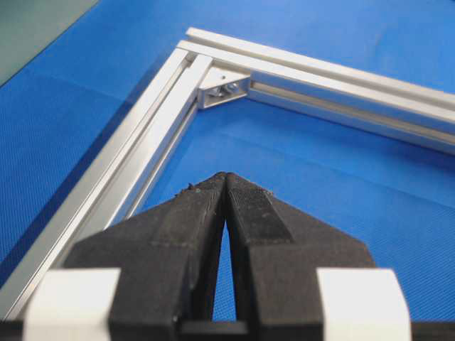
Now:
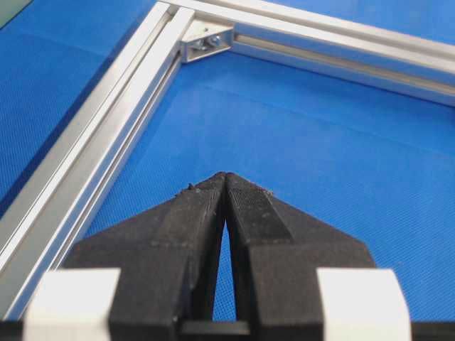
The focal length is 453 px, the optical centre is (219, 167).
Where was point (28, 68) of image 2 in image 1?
[48, 110]
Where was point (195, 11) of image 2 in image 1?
[213, 58]
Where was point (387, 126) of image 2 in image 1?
[401, 176]
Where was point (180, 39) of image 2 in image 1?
[197, 86]
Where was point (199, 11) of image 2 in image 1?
[216, 59]
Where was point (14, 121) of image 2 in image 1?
[32, 163]
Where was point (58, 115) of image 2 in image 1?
[76, 157]
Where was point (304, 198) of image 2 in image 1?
hidden
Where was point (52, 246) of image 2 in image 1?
hidden
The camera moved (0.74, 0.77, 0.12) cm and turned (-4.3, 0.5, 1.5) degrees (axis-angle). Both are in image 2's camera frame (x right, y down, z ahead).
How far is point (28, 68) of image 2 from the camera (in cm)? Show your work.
Match in image 1: (48, 110)
Lens distortion: small
Without the rotation = (48, 110) rotated by (4.3, -0.5, -1.5) degrees = (39, 79)
Shift in x = 39 - 28 = 11 px
Pixels from centre = 39 - 219 = -180 px
Depth = (focal length * move right - pixels from centre * move ahead) / shift = (453 * 0.74 - (-180) * 0.12) / 11 = (335.22 - (-21.6)) / 11 = 356.82 / 11 = 32.4 cm
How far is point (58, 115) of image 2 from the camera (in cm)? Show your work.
Match in image 1: (76, 157)
Lens distortion: small
Without the rotation = (76, 157) rotated by (4.3, -0.5, -1.5) degrees = (70, 127)
Shift in x = 70 - 58 = 12 px
Pixels from centre = 70 - 219 = -149 px
Depth = (focal length * move right - pixels from centre * move ahead) / shift = (453 * 0.74 - (-149) * 0.12) / 12 = (335.22 - (-17.88)) / 12 = 353.1 / 12 = 29.4 cm
